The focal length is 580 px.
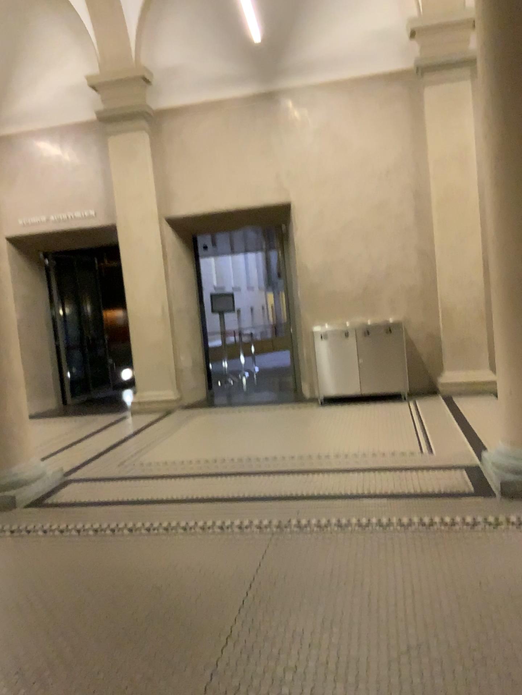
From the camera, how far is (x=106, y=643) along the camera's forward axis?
255 cm

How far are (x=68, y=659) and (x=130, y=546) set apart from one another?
115cm

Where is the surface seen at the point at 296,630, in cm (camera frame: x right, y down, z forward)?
(16, 126, 253)

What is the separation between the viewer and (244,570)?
313cm

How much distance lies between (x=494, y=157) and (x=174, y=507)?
328 cm

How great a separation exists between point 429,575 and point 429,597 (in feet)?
0.70

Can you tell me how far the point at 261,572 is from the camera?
309 centimetres

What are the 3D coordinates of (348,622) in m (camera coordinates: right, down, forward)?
(0.39, 1.24, 2.55)

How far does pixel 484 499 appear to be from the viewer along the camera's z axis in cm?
384

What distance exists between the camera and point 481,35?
12.8 ft

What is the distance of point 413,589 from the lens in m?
2.77

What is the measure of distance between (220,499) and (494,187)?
292 cm

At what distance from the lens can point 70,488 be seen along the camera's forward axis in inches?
186

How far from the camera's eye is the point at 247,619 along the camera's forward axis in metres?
2.64

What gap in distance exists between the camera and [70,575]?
325 cm

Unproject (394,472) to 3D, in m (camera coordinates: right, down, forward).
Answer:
(1.05, 1.04, 4.54)
